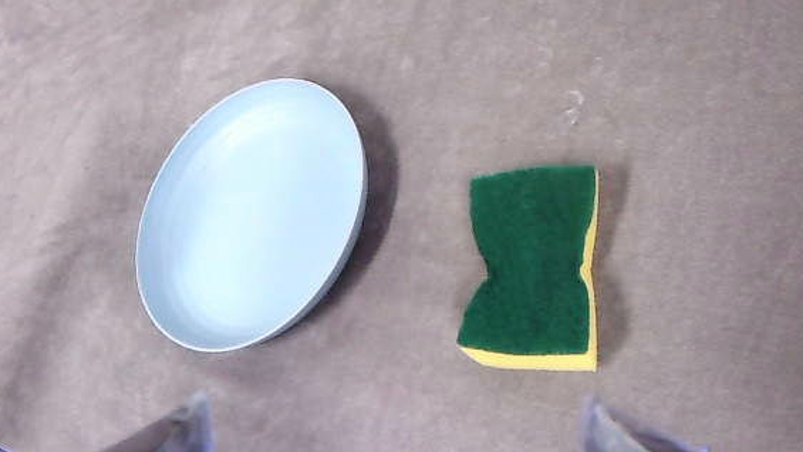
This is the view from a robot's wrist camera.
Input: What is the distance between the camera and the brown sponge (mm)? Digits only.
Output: brown sponge not visible
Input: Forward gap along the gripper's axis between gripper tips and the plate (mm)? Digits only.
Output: 342
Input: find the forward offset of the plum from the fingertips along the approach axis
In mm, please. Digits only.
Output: no plum in view
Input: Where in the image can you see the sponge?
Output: (533, 267)
